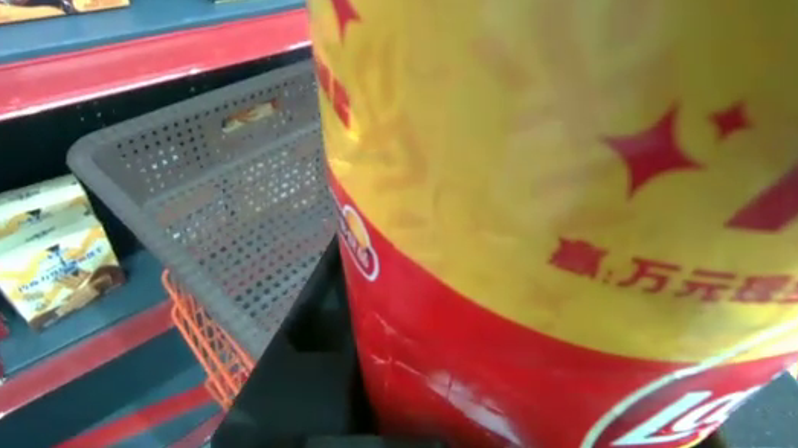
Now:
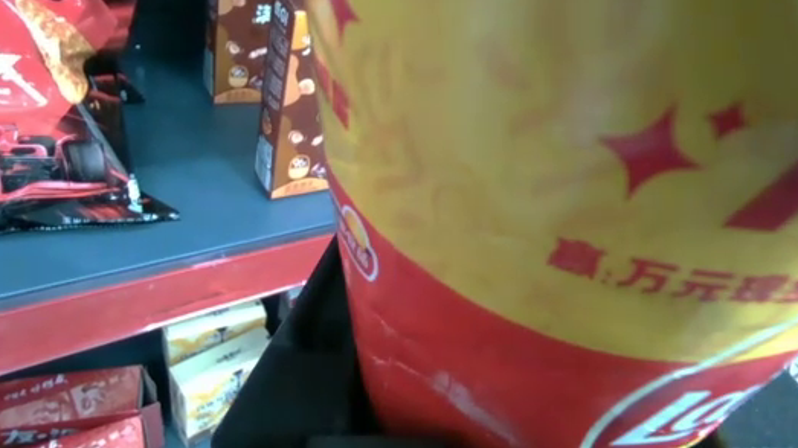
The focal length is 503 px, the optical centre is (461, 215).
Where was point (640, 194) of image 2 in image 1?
moved
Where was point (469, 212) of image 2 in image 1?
moved
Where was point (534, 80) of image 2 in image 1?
moved
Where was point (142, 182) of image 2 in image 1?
out of view
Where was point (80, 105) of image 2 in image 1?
out of view
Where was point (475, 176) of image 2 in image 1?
moved
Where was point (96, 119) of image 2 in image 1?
out of view
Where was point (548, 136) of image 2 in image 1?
moved
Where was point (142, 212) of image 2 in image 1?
out of view
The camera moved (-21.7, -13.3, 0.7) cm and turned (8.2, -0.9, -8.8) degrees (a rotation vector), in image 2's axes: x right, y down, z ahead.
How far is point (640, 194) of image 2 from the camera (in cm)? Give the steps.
In image 1: it moved, so can't triangulate
Depth by eye ≈ 4.2 cm
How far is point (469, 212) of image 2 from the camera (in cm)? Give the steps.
In image 1: it moved, so can't triangulate
Depth by eye ≈ 4.8 cm
